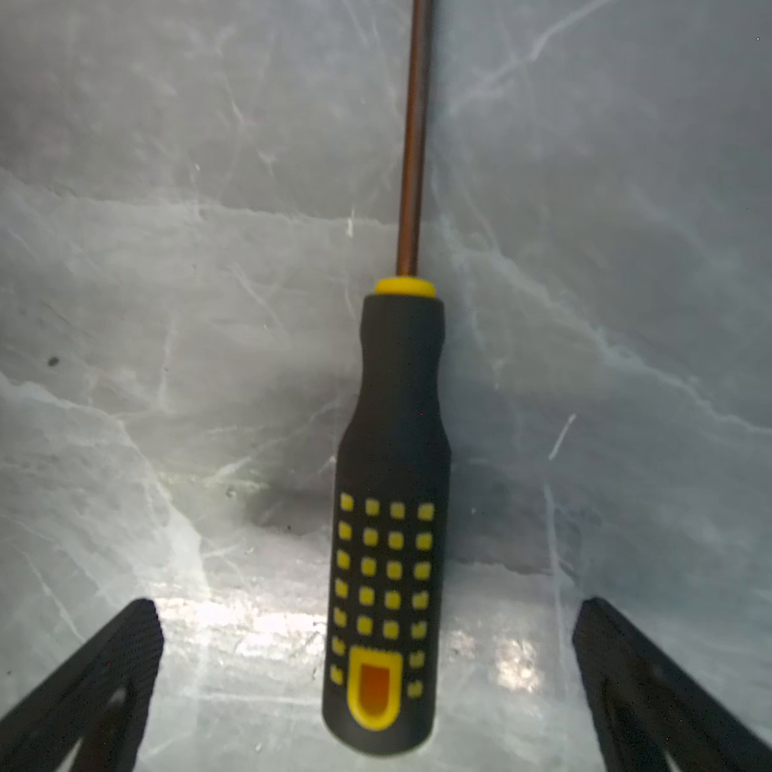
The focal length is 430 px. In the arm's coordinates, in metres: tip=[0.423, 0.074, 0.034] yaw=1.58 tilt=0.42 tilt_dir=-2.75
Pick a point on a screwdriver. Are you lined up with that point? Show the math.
Screwdriver: at (394, 502)
Spot straight below the gripper: (374, 623)
Offset right in the picture ≈ 0.004 m
Offset up in the picture ≈ 0.026 m
Picture right, in the arm's axes = (cos(yaw), sin(yaw)) = (cos(1.58), sin(1.58)) = (-0.009, 1.000)
Picture up, in the arm's axes = (-sin(yaw), cos(yaw)) = (-1.000, -0.009)
Move = offset right · picture right + offset up · picture up = 0.004 · (-0.009, 1.000) + 0.026 · (-1.000, -0.009) = (-0.026, 0.004) m
Target = tip + move = (0.423, 0.074) + (-0.026, 0.004) = (0.397, 0.078) m
Length of the move = √((-0.026)² + 0.004²) = 0.026 m
Lined up (within 0.02 m)? 0.026 ≥ 0.02, so no
